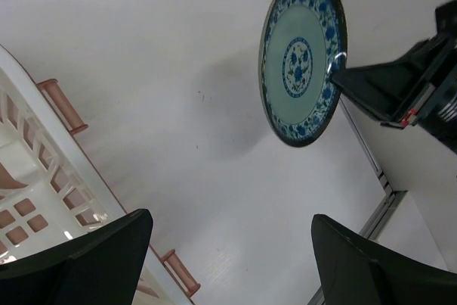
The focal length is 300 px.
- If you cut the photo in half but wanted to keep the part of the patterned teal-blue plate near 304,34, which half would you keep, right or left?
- Right.
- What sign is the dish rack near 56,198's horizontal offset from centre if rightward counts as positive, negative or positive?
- Negative.
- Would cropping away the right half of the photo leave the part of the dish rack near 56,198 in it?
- Yes.
